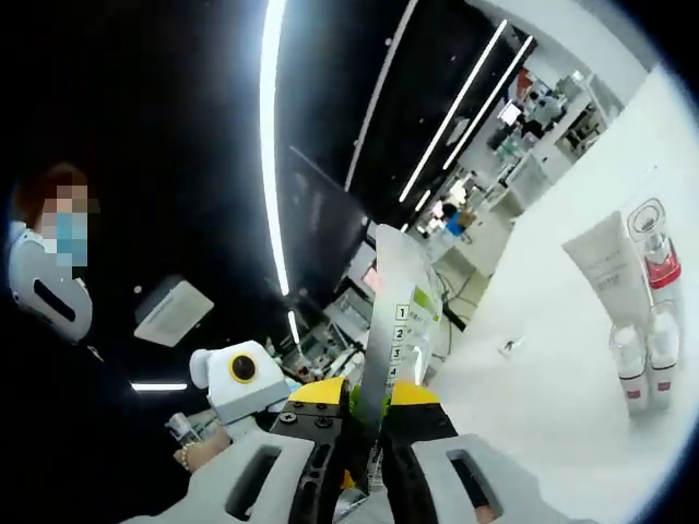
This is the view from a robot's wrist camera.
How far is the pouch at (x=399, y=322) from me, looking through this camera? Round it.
The camera sees the pouch at (x=399, y=322) at a depth of 8 centimetres.
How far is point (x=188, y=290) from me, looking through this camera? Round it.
The camera sees point (x=188, y=290) at a depth of 207 centimetres.
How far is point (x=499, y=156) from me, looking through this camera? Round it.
The camera sees point (x=499, y=156) at a depth of 408 centimetres.
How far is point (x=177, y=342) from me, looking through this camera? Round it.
The camera sees point (x=177, y=342) at a depth of 231 centimetres.
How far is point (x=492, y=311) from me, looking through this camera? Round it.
The camera sees point (x=492, y=311) at a depth of 59 centimetres.
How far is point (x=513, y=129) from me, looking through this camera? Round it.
The camera sees point (x=513, y=129) at a depth of 346 centimetres.
